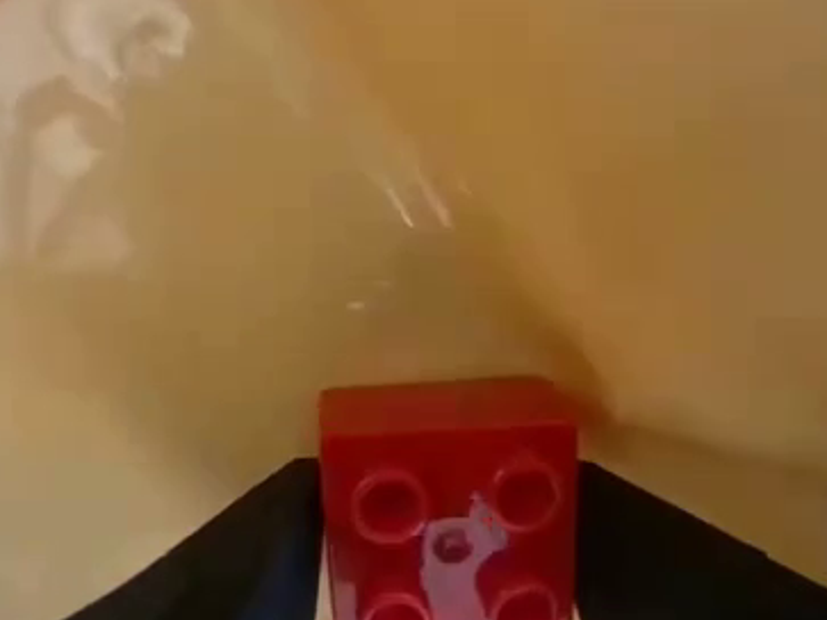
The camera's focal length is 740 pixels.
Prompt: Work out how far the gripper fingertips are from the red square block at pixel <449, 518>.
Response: 0.7 in

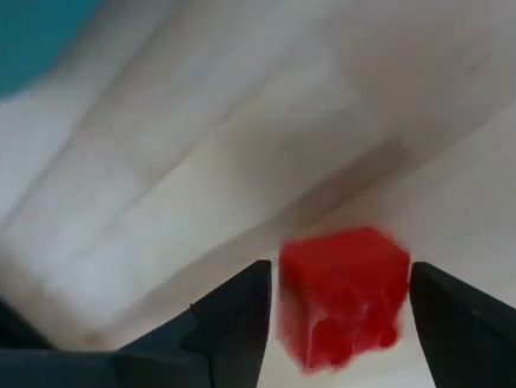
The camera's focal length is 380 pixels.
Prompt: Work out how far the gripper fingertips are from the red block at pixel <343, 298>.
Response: 0.4 in

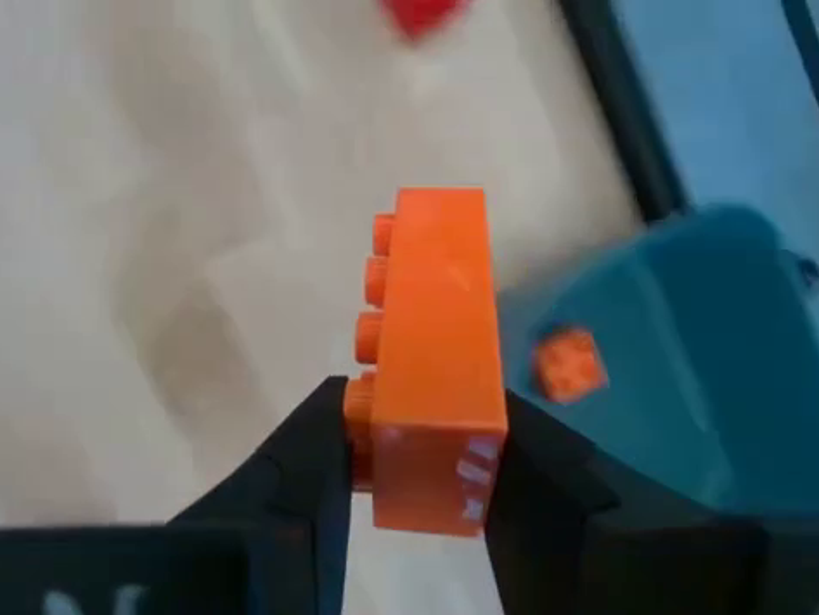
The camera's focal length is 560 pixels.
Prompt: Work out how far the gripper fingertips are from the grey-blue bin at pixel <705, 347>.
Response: 11.7 in

